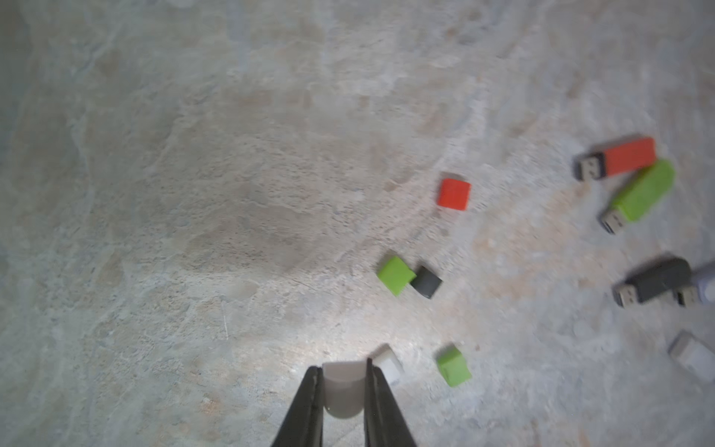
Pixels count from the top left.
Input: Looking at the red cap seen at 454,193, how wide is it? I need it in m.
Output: 0.019
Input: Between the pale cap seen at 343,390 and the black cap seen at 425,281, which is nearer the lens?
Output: pale cap
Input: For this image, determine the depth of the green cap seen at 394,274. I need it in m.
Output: 0.153
